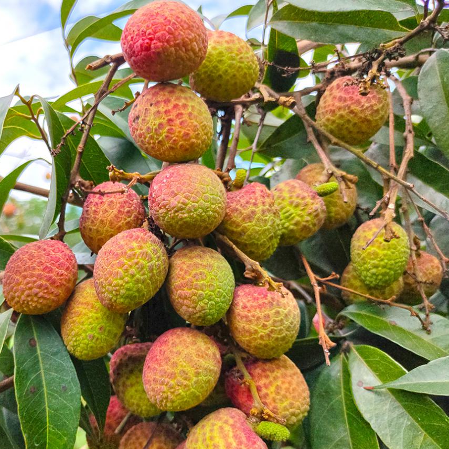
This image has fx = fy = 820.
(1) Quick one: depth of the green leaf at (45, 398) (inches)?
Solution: 12.3 inches
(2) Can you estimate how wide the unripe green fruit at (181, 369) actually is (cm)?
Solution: 3.3 centimeters
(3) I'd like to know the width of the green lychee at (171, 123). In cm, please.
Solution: 3.4 centimeters
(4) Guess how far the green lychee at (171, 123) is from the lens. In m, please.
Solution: 0.320 meters
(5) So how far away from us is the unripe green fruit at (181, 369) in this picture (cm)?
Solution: 31.0 centimeters
